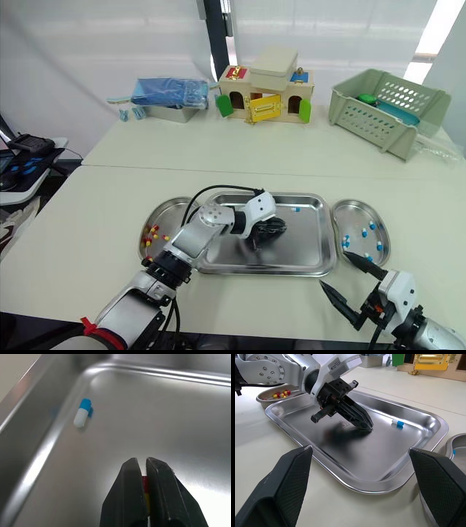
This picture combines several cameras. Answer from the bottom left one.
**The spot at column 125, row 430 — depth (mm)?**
around 122 mm

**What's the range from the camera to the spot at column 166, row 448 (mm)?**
around 110 mm

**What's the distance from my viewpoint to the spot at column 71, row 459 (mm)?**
around 115 mm

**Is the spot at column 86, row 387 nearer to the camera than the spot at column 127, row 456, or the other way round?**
the spot at column 127, row 456

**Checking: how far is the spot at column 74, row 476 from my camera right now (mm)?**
around 109 mm

